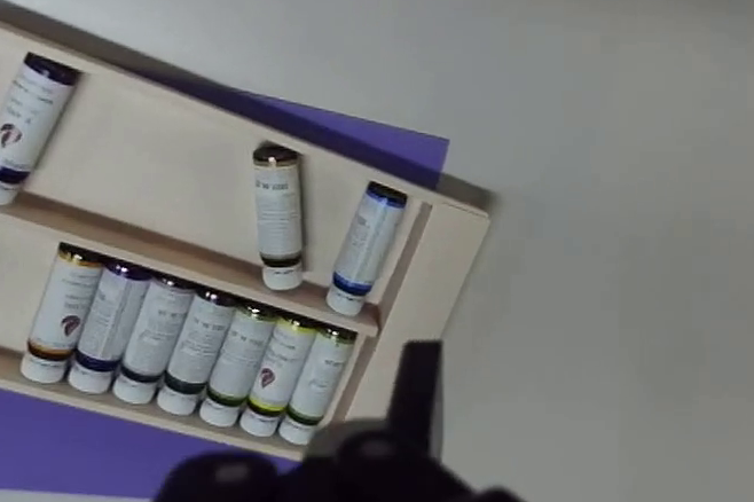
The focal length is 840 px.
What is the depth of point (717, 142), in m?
0.555
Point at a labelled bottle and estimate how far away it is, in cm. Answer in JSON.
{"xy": [45, 80], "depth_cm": 40.5}
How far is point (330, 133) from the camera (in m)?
0.479
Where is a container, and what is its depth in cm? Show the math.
Pixel: (381, 206)
Edge pixels: (338, 312), (390, 188)
Size in the image = sqrt((390 - 338)**2 + (312 - 188)**2) = 134 px
Physical size ~ 7.9 cm
Depth = focal length * physical size / size in the image = 840 * 7.9 / 134 = 49.5 cm
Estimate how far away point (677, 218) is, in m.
0.566
